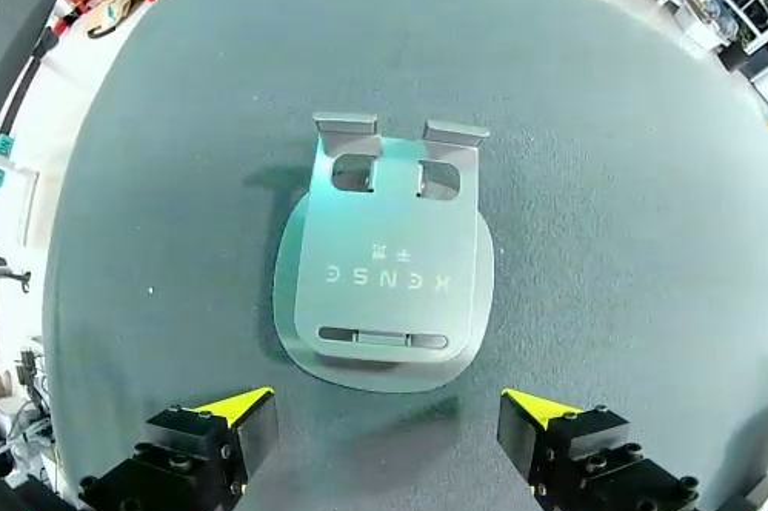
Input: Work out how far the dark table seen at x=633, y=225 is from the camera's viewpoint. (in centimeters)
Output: 12.9 centimeters.
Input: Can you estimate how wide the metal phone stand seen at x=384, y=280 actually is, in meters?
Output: 0.083 meters.
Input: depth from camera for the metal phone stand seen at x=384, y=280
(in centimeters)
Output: 10.4 centimeters.
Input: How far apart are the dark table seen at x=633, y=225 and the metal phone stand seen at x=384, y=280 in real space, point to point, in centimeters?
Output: 13.0 centimeters.
